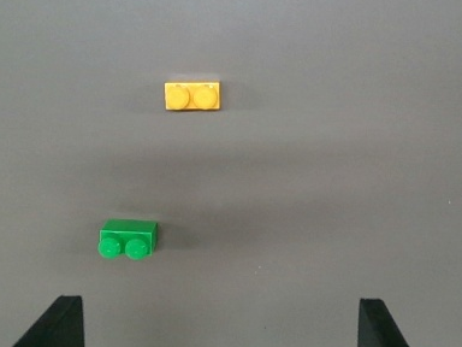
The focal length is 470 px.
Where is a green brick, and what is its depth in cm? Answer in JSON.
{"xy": [132, 237], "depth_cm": 56.7}
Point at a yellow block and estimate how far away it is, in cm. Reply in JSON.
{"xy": [181, 95], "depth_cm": 52.9}
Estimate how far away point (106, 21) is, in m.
0.56
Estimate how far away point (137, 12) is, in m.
0.56
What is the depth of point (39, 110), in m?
0.57
